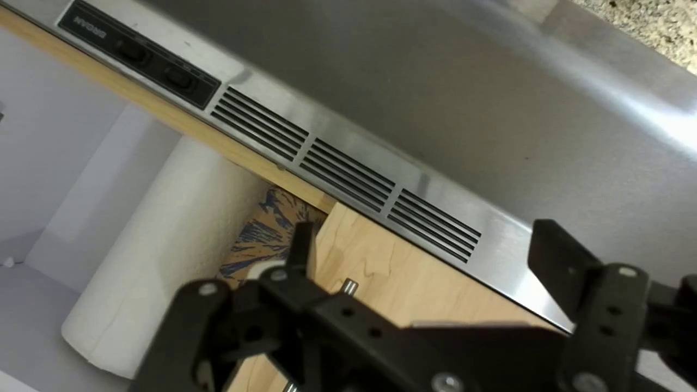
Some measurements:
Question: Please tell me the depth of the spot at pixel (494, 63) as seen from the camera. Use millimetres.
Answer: 243

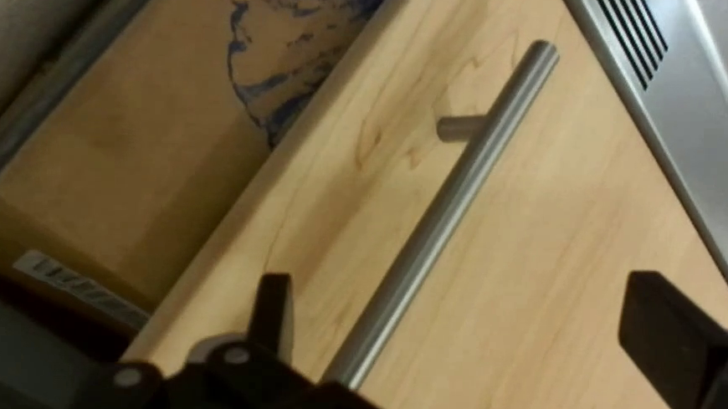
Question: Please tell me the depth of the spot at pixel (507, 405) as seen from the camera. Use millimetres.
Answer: 270

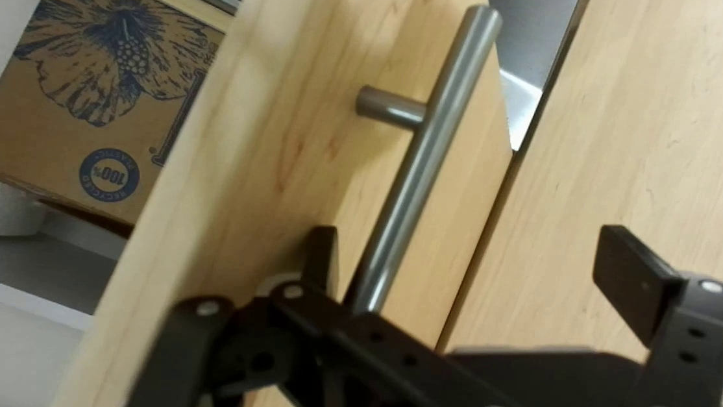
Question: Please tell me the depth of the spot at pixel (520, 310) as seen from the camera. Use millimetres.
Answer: 457

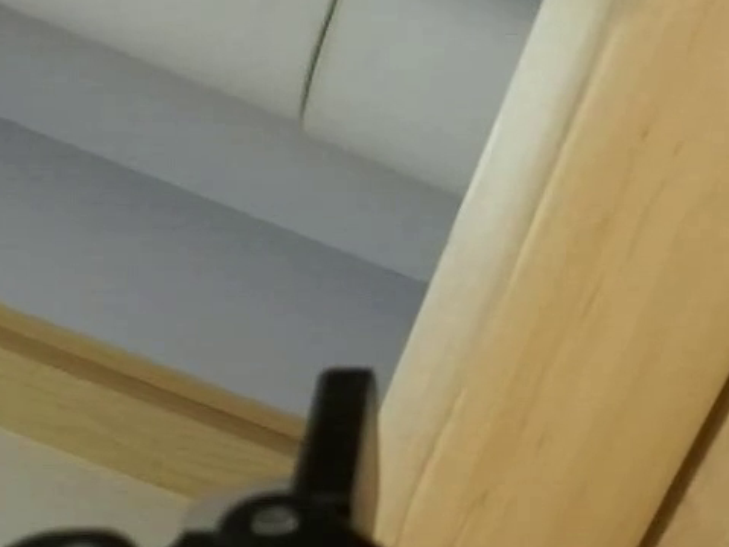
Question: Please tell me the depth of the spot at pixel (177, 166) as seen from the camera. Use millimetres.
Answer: 1373

